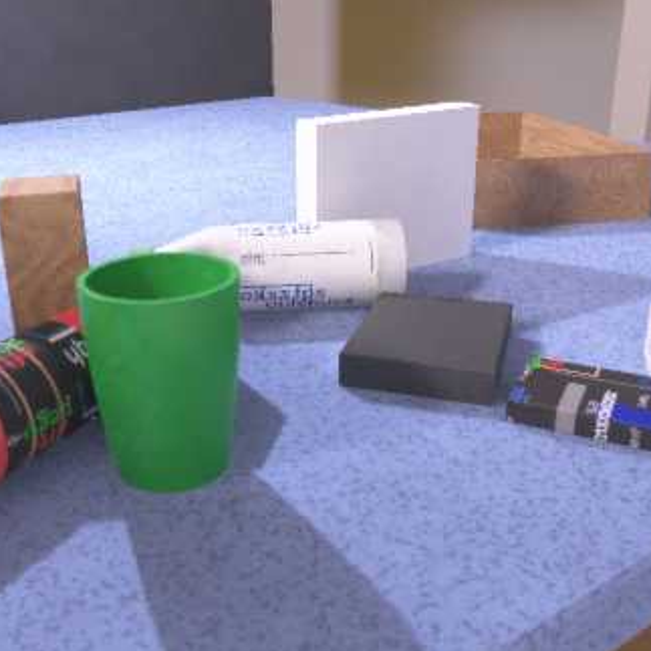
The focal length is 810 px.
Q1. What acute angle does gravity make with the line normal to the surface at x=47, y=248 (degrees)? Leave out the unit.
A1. 90

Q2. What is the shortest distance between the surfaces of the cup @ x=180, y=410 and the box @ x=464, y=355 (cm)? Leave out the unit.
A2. 7

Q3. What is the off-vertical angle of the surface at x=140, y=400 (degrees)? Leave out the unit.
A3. 5

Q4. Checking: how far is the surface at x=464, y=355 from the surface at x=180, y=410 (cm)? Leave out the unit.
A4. 14

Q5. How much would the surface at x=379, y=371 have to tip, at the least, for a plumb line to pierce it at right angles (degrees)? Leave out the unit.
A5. 90

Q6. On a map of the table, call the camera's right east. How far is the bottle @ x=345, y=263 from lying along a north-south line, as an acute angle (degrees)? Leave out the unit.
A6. 84

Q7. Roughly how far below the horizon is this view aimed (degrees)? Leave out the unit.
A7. 22

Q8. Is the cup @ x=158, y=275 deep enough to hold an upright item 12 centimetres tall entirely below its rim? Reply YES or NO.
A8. NO

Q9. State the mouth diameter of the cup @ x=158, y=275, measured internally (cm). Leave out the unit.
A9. 5

